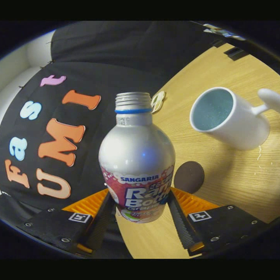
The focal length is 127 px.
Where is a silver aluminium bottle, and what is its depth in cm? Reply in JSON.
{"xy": [137, 155], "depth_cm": 8.0}
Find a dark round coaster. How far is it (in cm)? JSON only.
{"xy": [189, 177], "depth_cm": 18.5}
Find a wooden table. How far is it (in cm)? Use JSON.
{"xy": [234, 186], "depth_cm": 10.4}
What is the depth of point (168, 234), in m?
0.171
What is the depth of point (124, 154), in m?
0.082
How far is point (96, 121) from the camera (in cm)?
69.2
